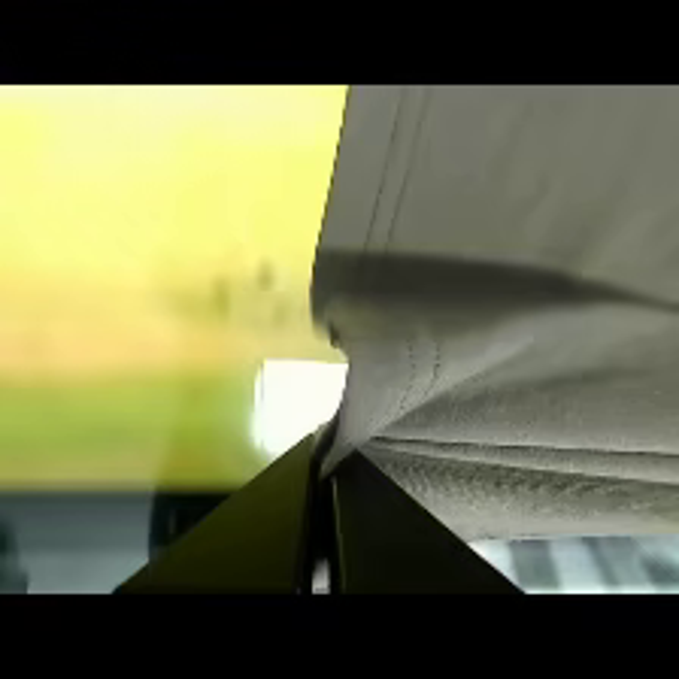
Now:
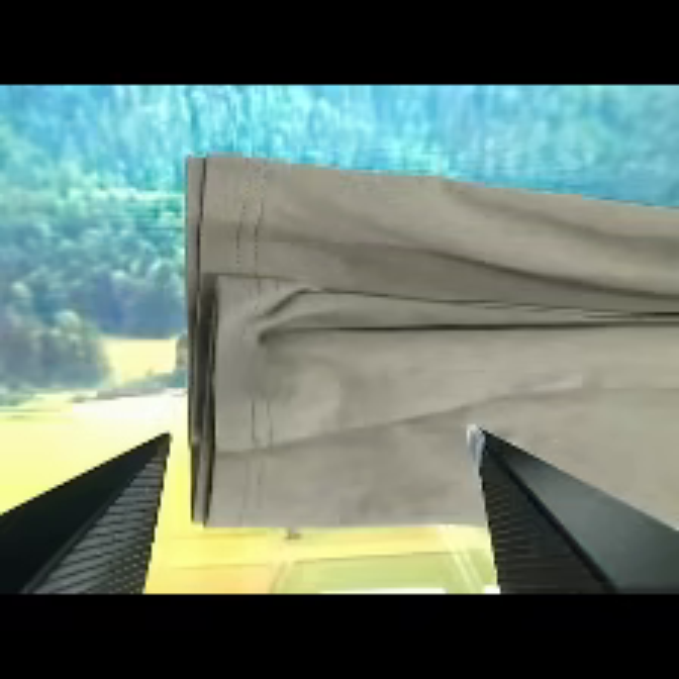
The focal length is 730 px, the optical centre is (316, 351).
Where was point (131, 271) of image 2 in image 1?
out of view
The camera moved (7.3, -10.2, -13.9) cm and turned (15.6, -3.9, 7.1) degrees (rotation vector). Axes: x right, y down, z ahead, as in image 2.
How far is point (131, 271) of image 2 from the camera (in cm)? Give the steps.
Match in image 1: out of view, so can't triangulate
Estimated depth ≈ 28.9 cm
